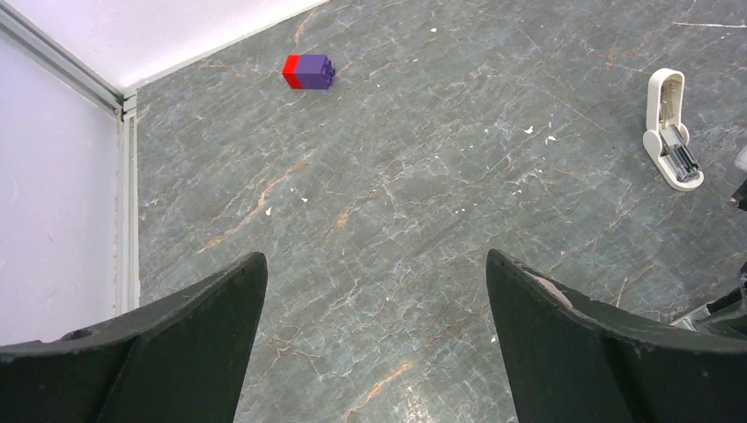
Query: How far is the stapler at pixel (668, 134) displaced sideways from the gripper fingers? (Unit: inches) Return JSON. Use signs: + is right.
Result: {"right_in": 11.0}
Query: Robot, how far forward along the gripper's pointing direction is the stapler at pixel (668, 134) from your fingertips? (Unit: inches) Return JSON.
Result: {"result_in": 8.0}
